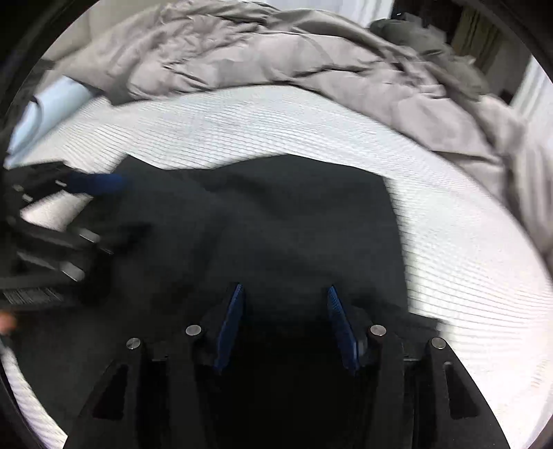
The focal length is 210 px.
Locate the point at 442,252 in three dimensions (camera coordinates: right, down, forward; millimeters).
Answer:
(156, 14, 168)

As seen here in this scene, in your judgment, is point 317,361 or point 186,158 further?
point 186,158

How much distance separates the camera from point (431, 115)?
299mm

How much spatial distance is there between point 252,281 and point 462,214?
11.13 inches

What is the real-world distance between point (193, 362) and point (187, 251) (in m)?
0.09

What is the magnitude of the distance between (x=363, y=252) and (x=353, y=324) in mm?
81

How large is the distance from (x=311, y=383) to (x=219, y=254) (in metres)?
0.10

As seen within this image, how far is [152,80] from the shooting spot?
30.9 centimetres

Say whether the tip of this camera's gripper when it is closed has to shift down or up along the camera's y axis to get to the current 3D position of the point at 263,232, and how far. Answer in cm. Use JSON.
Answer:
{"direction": "up", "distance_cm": 4.0}

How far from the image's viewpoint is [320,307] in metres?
0.13

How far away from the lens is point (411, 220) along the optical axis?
186mm

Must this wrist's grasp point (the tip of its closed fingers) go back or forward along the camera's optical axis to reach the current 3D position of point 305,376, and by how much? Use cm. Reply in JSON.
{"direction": "back", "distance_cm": 2.6}

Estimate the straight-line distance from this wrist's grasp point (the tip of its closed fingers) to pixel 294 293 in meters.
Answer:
0.006

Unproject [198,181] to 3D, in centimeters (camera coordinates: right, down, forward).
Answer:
(-7.7, -5.1, 17.3)

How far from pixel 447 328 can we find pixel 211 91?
20.31 inches

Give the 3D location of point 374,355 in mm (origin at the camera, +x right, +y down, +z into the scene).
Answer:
(34, 44, 67)

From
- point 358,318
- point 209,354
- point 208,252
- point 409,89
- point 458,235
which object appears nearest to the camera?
point 209,354

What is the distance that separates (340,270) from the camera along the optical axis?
144 mm

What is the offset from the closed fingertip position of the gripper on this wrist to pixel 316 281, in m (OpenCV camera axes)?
(0.020, -0.008, 0.008)

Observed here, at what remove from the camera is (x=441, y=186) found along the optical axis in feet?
0.79

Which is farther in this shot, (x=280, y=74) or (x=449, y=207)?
(x=280, y=74)

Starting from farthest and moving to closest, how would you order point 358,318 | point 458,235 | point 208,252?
point 458,235 > point 208,252 > point 358,318

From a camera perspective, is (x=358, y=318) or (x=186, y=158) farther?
(x=186, y=158)

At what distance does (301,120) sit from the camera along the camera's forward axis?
273 mm

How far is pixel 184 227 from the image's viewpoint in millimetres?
140

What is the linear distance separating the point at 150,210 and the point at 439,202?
12.35 inches

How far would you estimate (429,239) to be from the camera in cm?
17.4
